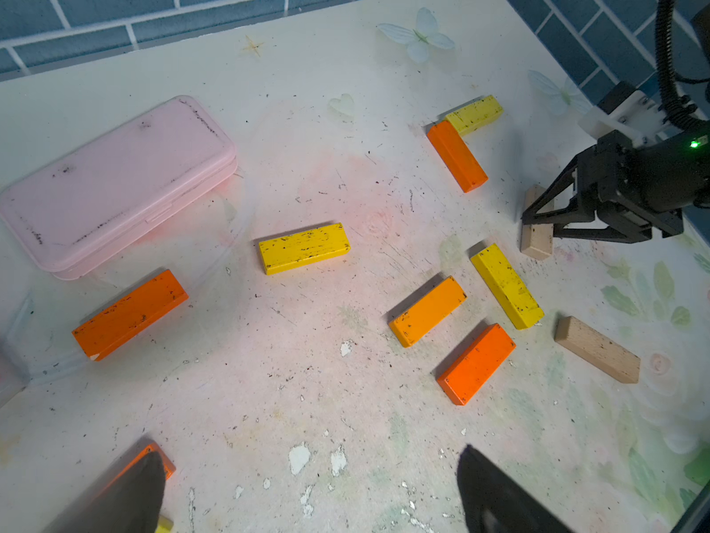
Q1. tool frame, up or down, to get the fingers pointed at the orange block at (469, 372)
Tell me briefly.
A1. Shift down.

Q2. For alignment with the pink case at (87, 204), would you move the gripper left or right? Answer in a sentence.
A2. From the hand's current position, the pink case is to the left.

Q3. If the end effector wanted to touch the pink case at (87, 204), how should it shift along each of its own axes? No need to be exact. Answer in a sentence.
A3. It's 19 cm left, 3 cm up and 20 cm forward in the gripper's frame.

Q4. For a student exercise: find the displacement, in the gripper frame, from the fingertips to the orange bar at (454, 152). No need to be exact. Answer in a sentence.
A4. Along the gripper's own axes, the orange bar at (454, 152) is offset from the fingertips by 17 cm right, 6 cm up and 32 cm forward.

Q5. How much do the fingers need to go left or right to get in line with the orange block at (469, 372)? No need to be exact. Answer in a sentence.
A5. Centering the tool tip on the orange block at (469, 372) calls for a sideways translation of 15 cm right.

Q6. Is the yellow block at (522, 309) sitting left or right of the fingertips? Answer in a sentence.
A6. To reach the yellow block at (522, 309), the hand has to go right.

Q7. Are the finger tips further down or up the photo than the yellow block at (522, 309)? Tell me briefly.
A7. In the photo, the finger tips appear further down.

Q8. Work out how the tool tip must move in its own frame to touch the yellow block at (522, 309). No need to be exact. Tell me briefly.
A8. Shift 23 cm right, 8 cm down and 21 cm forward.

